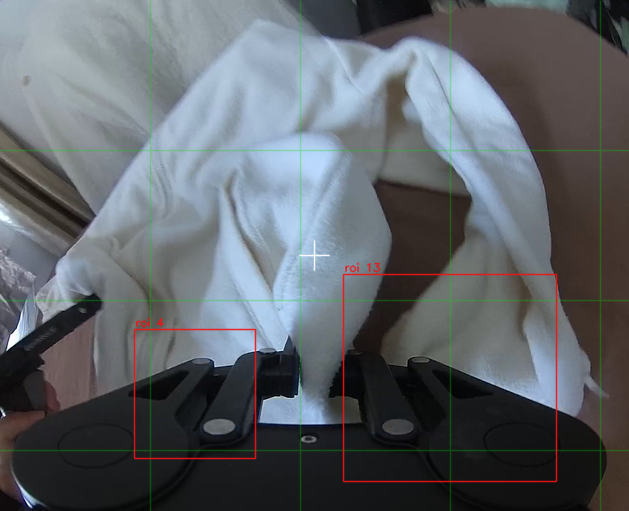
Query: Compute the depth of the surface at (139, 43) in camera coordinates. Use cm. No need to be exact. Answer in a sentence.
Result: The camera sees the surface at (139, 43) at a depth of 48 centimetres.
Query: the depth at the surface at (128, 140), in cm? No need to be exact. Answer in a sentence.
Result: The depth at the surface at (128, 140) is 67 centimetres.
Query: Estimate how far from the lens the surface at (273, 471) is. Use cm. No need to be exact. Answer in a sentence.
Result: From the lens, the surface at (273, 471) is about 4 centimetres away.
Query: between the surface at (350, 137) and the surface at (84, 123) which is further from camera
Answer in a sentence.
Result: Of the surface at (350, 137) and the surface at (84, 123), the camera is farther from the surface at (84, 123).
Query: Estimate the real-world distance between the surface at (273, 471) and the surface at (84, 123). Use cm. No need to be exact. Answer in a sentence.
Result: Measured in 3D, the distance from the surface at (273, 471) to the surface at (84, 123) is 93 centimetres.
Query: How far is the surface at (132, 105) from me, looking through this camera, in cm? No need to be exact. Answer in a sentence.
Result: The distance between the camera and the surface at (132, 105) comes out to 57 centimetres.
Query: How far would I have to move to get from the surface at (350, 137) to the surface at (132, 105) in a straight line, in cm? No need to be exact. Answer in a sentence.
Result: The straight-line distance between the surface at (350, 137) and the surface at (132, 105) is 63 centimetres.
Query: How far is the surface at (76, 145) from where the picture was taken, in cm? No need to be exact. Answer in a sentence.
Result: The picture puts the surface at (76, 145) at a depth of 65 centimetres.
